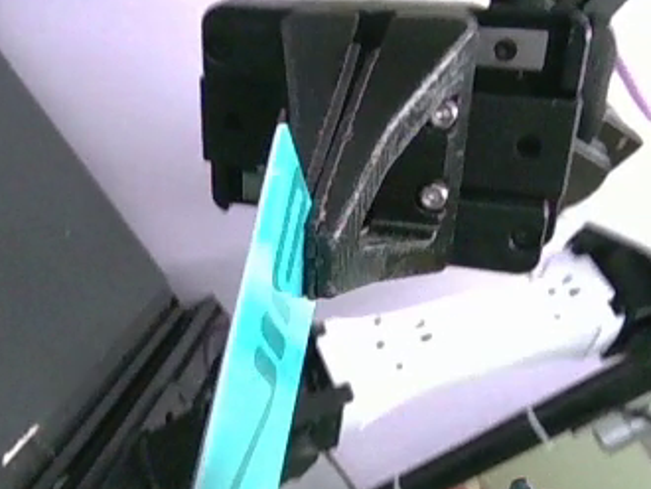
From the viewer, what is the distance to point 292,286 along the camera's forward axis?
138 mm

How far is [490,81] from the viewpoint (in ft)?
0.688

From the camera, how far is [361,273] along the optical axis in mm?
162

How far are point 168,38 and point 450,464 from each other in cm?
53.3

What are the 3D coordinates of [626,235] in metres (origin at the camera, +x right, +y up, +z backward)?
(0.164, 0.005, -0.447)

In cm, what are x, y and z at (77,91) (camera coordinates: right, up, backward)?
(-25.7, 15.9, -78.1)

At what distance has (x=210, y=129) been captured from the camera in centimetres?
22.1

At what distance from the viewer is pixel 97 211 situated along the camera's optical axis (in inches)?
27.34

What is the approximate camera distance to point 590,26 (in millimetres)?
205

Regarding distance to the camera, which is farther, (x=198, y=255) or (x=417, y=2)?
(x=198, y=255)

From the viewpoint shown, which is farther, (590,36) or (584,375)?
(584,375)

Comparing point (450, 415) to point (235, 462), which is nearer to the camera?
point (235, 462)

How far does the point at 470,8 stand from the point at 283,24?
4.9cm

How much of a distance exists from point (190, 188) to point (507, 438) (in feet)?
1.376

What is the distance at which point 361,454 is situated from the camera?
0.861 meters

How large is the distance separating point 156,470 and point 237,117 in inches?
13.69

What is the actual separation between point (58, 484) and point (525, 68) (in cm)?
37.0

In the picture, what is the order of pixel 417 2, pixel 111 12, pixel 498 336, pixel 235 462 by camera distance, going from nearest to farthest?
1. pixel 235 462
2. pixel 417 2
3. pixel 498 336
4. pixel 111 12

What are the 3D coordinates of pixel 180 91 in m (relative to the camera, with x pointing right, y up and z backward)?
(-0.148, 0.155, -0.777)

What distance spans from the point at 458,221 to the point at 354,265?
0.065m

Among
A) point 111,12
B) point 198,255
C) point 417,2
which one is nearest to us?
point 417,2

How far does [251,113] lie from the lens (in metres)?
0.217

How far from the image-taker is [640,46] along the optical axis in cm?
72.5
